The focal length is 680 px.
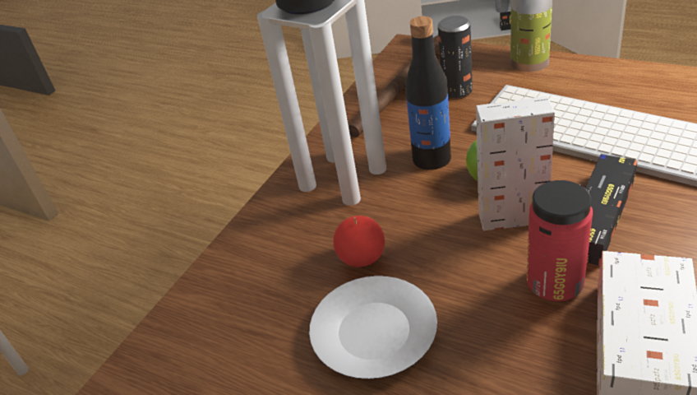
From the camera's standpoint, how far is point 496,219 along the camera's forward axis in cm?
90.3

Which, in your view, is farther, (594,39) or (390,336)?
(594,39)

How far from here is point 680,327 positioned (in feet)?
2.239

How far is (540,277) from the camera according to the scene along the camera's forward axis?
789 mm

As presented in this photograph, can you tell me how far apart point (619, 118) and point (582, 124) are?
5.7cm

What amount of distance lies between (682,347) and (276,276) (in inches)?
19.31

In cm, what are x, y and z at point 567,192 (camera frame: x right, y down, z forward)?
(24.2, -0.6, 74.5)

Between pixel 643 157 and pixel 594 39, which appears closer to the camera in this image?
pixel 643 157

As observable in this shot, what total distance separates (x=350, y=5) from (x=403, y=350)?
42.9 centimetres

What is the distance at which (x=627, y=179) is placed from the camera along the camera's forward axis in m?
0.898

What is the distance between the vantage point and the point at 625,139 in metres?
0.995

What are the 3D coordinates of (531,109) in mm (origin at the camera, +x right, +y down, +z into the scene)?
(218, -104, 806)

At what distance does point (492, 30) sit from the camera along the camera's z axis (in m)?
2.725

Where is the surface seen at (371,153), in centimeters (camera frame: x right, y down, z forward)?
(3.4, -6.6, 101.9)

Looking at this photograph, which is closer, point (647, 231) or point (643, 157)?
point (647, 231)

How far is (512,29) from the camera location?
1178mm

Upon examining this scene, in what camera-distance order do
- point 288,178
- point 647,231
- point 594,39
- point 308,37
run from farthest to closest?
point 594,39, point 288,178, point 308,37, point 647,231

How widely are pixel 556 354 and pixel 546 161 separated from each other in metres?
0.237

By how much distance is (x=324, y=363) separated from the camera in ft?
2.586

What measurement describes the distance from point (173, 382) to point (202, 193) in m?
1.431

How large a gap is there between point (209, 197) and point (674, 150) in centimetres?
151.1

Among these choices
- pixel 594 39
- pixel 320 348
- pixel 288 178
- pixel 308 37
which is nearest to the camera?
pixel 320 348

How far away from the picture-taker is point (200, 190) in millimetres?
2201
